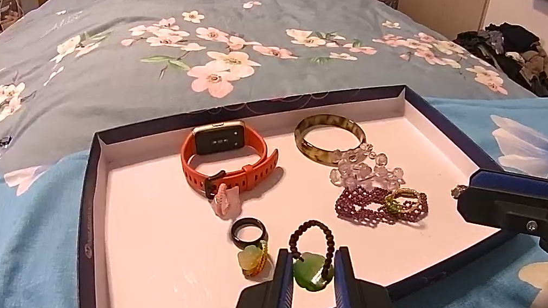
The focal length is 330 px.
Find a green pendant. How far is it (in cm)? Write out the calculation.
Pixel: (308, 278)
Opposite edges: (300, 260), (326, 285)
Span in pixels = sqrt((326 - 300)^2 + (285 - 260)^2) = 36 px
Real span ≈ 1.4 cm
Depth = focal length * real span / span in pixels = 330 * 1.4 / 36 = 12.8 cm
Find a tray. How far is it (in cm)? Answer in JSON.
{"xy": [159, 268], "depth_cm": 17.9}
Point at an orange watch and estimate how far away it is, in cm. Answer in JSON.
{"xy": [213, 139], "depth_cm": 25.2}
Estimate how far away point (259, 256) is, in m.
0.18
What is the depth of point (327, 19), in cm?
92.8
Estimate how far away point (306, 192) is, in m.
0.24
